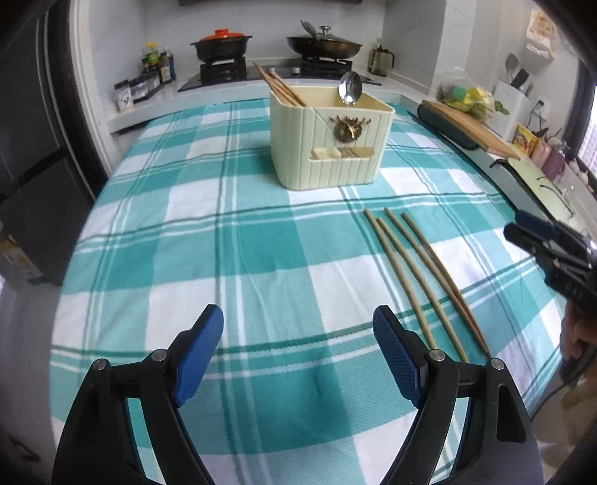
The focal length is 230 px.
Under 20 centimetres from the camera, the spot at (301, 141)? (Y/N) N
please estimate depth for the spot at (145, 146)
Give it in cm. Roughly 41.6 centimetres from the viewpoint.
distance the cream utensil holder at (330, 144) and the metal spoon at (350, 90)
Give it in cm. They're about 13.6 centimetres apart.
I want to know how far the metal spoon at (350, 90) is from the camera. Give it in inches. Its depth is about 11.9 inches.
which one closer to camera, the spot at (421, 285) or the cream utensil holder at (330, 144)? It's the spot at (421, 285).
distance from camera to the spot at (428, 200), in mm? The camera is 324 millimetres from the spot at (428, 200).
